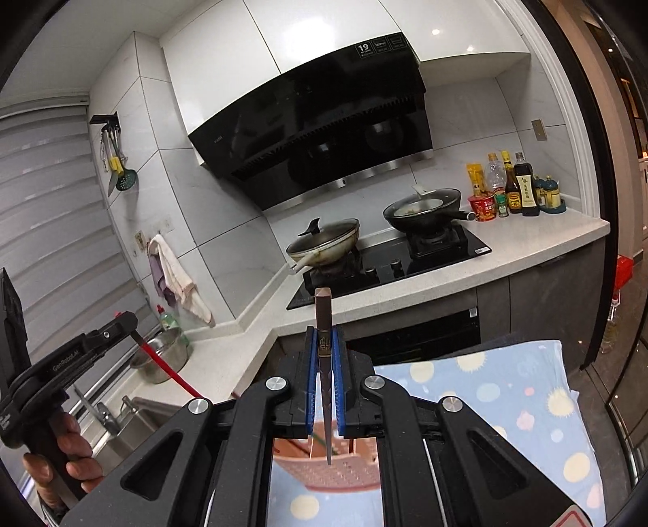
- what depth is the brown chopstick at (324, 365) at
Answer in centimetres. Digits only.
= 12
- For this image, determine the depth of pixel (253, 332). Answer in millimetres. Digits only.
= 857
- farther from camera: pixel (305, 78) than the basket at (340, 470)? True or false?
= true
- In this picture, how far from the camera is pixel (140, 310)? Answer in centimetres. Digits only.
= 91
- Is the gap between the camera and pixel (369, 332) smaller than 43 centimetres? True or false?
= false
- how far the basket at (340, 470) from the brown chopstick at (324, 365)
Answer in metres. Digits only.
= 0.26
